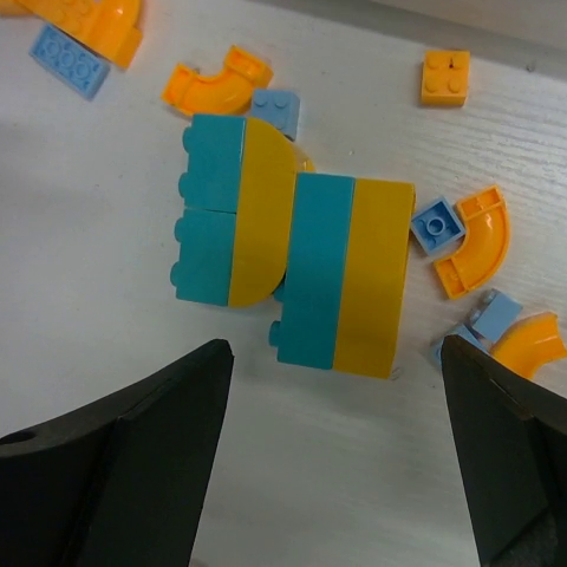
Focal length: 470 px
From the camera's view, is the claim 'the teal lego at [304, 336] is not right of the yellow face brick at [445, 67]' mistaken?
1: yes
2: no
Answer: 2: no
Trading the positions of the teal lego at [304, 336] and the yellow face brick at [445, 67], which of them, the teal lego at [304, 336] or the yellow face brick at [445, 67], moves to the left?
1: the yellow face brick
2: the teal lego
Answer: 1: the yellow face brick
